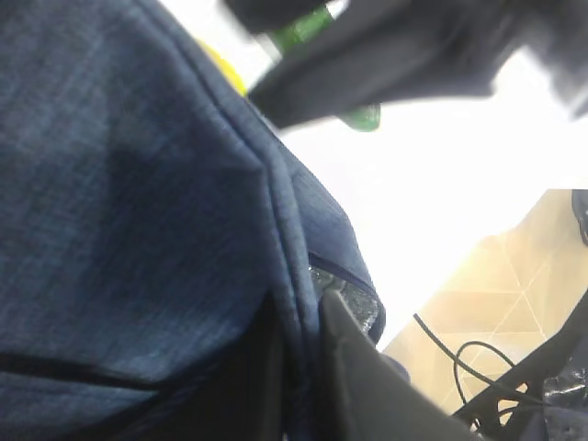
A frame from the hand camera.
Input: How far does the spot at (x=439, y=264) sit from the spot at (x=309, y=164)? Measure in inches. Just the number.
Output: 6.3
Input: distance from the spot at (x=507, y=209) to the spot at (x=403, y=175)? Measure in inches. Just the number.
Output: 5.4
Input: How far does the camera sit from the spot at (x=507, y=209)? Measure in inches. Just the number.
Output: 17.4
Input: Give an estimate of the distance between the spot at (x=527, y=339) and the spot at (x=491, y=132). Measure in inches. Just the number.
Output: 62.7
Input: nearer the camera? the spot at (x=439, y=264) or the spot at (x=412, y=393)
Output: spot at (x=412, y=393)
Input: Tell me the distance from the camera to the spot at (x=403, y=175). Measure in inches. Just the number.
Output: 14.7
Input: the depth at the spot at (x=527, y=339)? Measure in inches. Just the number.
Output: 68.0
Input: what depth is the spot at (x=309, y=164) at
Measure in inches. Just the number.
Output: 13.0
